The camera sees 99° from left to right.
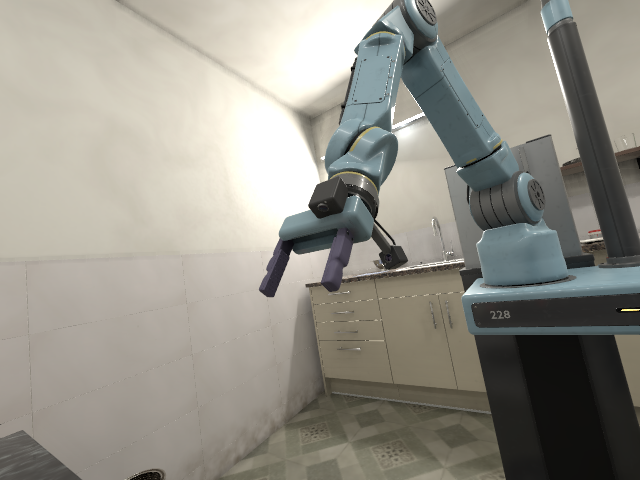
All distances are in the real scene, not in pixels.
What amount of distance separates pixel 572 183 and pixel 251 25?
7.757 feet

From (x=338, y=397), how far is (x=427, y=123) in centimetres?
236.5

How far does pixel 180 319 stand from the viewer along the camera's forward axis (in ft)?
4.79

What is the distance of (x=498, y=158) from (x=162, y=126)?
1729mm

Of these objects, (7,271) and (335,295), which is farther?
(335,295)

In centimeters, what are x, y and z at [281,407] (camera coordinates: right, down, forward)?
(-26.7, 116.1, 190.2)

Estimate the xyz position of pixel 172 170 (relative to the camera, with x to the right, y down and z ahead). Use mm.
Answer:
(-859, -405, 1597)

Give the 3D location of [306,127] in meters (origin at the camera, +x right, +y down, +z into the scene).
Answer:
(-0.145, -1.207, 2.944)

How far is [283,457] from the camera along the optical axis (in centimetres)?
154.5

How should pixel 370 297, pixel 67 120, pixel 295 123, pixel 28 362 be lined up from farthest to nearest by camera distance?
pixel 295 123
pixel 370 297
pixel 67 120
pixel 28 362

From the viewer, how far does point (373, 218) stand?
32.3cm

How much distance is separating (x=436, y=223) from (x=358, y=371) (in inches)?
50.93

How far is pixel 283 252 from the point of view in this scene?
12.58 inches

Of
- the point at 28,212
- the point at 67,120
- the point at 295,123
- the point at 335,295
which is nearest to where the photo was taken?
the point at 28,212

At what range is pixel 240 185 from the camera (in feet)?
6.58

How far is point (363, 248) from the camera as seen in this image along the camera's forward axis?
2.66 metres

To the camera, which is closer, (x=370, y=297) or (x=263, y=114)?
(x=370, y=297)

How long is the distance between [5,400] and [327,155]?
4.549 ft

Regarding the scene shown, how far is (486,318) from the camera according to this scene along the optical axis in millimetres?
519

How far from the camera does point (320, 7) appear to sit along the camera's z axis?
1756 millimetres

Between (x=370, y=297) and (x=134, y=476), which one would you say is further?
(x=370, y=297)

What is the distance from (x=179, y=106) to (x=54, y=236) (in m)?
1.04

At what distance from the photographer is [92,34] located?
138.9 centimetres
